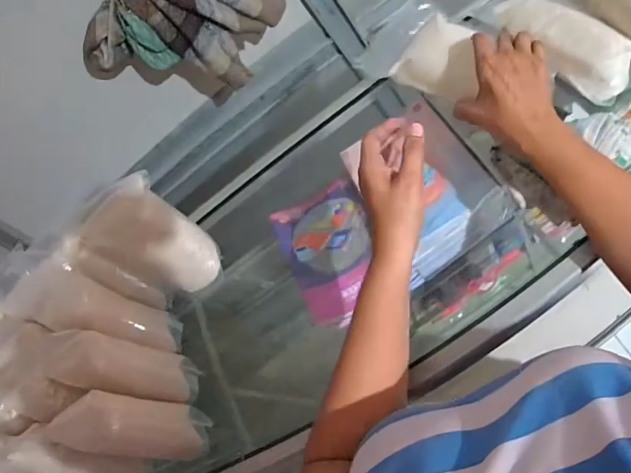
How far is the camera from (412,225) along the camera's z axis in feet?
1.422

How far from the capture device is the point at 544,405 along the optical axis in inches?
10.91

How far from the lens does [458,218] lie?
23.98 inches

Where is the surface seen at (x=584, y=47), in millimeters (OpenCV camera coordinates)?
(301, -205, 425)

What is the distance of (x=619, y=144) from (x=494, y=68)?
0.166 m

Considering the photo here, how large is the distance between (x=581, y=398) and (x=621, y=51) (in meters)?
0.379

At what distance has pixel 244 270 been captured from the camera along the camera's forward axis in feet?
3.279

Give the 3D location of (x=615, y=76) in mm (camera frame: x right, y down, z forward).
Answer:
(341, -173, 425)

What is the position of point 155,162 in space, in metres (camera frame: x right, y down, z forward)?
(-0.476, -0.200, 1.303)

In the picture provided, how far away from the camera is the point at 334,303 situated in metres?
0.705

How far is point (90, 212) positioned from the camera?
55.9 centimetres

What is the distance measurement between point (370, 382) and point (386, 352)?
33mm

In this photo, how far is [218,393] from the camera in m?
0.837

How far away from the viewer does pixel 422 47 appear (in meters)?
0.557

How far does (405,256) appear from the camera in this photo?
0.437 meters
